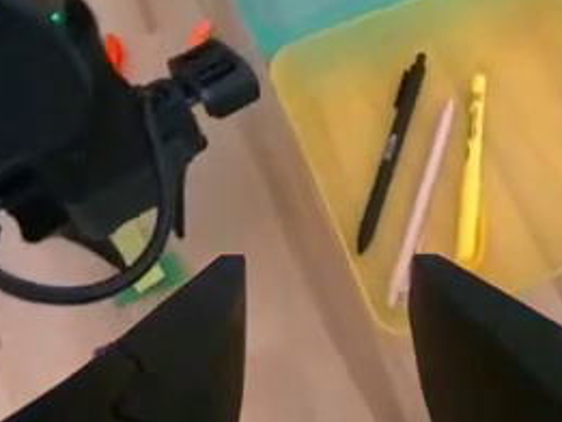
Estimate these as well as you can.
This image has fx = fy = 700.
Operator: distance from camera to the dark pen seen at (392,149)? Measure in centimeters. No need to be exact. Reply in plain English.
Robot: About 46 centimetres from the camera.
Operator: Determine the distance from the dark pen seen at (392,149) to the surface at (418,110). Measure in centimeters. No need to be exact. Reply in plain English.
Robot: Roughly 4 centimetres in a straight line.
Operator: How far away from the viewer does the surface at (466,48) sit? Measure in centimeters. No need to be exact. Reply in plain English.
Robot: Its depth is about 48 centimetres.
Operator: The surface at (26,205) vs the surface at (91,270): is the first one nearer the camera? (Y/N)
Robot: Y.
Operator: Is the surface at (149,188) less than 22 centimetres out from the lens? (Y/N)
Robot: N.
Operator: Tell me which of the surface at (558,386) and the surface at (418,110) is more distant from the lens. Reply in plain English.
Robot: The surface at (418,110).
